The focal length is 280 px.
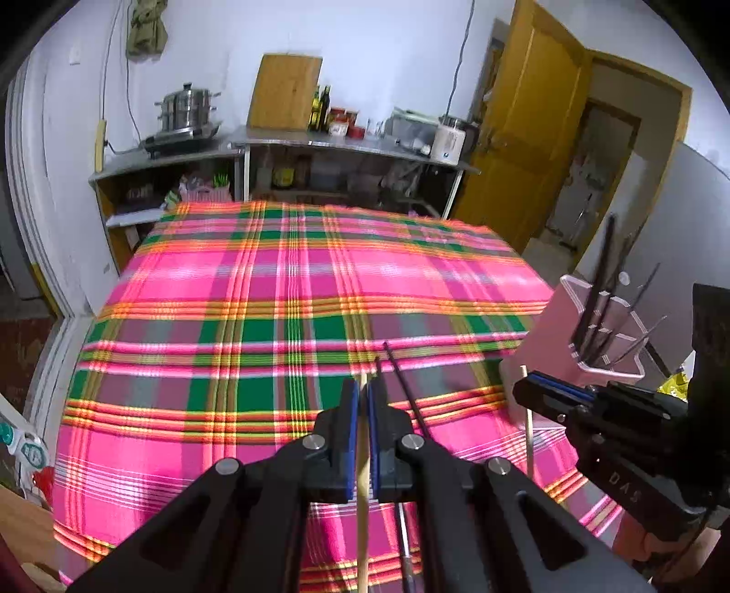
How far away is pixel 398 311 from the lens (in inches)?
13.37

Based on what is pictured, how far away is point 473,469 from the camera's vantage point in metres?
0.068

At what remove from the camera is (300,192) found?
1367 millimetres

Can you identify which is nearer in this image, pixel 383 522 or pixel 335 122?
pixel 383 522

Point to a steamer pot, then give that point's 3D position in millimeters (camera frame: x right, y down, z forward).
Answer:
[186, 106], at (-725, -865, 758)

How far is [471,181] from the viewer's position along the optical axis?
1.348 meters

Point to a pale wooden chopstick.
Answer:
(362, 525)

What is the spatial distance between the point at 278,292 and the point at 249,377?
121 mm

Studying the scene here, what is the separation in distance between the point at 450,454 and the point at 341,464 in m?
0.032

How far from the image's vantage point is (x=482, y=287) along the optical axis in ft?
1.407

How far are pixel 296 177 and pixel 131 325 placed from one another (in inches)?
51.81

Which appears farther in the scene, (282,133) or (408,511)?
(282,133)

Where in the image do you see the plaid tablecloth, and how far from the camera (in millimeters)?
[255, 292], 324 millimeters

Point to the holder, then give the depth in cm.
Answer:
(538, 346), 25.0 cm

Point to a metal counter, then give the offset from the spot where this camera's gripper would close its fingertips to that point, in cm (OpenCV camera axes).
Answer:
(346, 146), offset (-5.9, -72.1, 87.7)

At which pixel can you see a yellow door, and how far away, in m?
[524, 151], 1.263 m

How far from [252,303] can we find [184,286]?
0.103 meters

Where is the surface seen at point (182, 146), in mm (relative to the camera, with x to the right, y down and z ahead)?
(-709, -666, 801)

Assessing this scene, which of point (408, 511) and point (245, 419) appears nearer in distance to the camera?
point (408, 511)

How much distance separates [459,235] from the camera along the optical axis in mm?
571

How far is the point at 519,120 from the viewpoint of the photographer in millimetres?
1104

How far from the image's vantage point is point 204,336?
26.3 centimetres

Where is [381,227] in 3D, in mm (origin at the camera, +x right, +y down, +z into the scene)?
(39, -161, 509)
